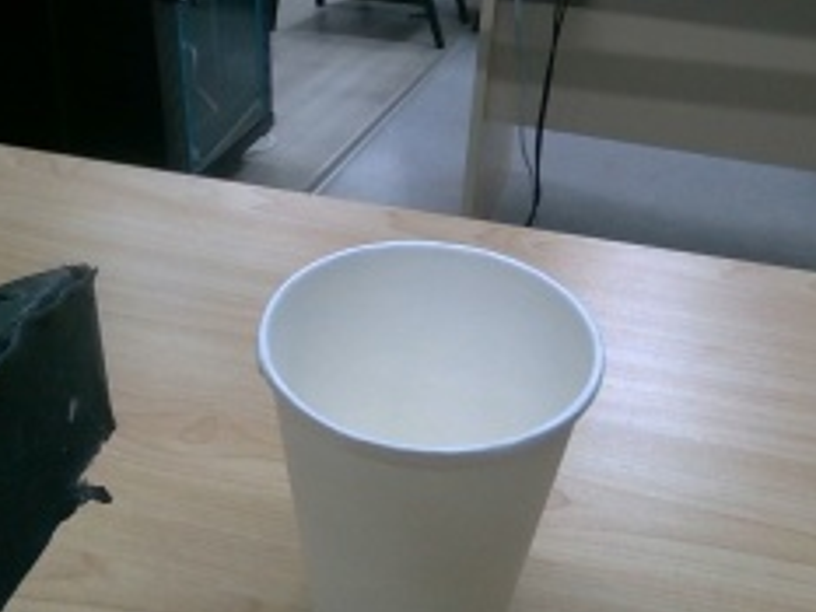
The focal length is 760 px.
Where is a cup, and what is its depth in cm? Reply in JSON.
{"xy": [429, 347], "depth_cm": 20.6}
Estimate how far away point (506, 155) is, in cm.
165.7
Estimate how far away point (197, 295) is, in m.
0.332
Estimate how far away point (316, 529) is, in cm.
16.6
